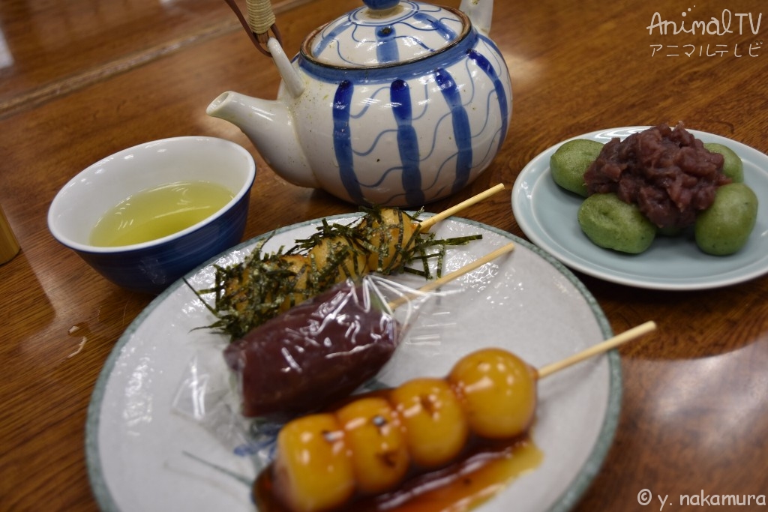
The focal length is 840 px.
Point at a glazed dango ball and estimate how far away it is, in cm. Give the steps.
Pixel: (430, 420)
Endpoints: (415, 379), (446, 462)
Size in the image = √((446 - 415)² + (462 - 379)²) = 89 px
True size ≈ 3.5 cm
Distance = focal length · true size / size in the image = 840 · 3.5 / 89 = 33.0 cm
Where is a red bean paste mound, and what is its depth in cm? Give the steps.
Pixel: (659, 173)
Endpoints: (589, 166), (730, 181)
Size in the image = √((730 - 589)² + (181 - 166)²) = 142 px
True size ≈ 6.9 cm
Distance = focal length · true size / size in the image = 840 · 6.9 / 142 = 40.8 cm
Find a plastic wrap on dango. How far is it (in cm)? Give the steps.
Pixel: (299, 362)
Endpoints: (191, 417), (449, 291)
Size in the image = √((449 - 191)² + (417 - 291)²) = 287 px
True size ≈ 12.1 cm
Distance = focal length · true size / size in the image = 840 · 12.1 / 287 = 35.4 cm
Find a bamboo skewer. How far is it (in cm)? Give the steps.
Pixel: (457, 273)
Endpoints: (389, 306), (514, 245)
Size in the image = √((514 - 389)² + (306 - 245)²) = 139 px
True size ≈ 6.6 cm
Distance = focal length · true size / size in the image = 840 · 6.6 / 139 = 39.9 cm
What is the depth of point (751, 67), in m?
0.586
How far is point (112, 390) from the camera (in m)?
0.358
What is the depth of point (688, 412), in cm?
35.6
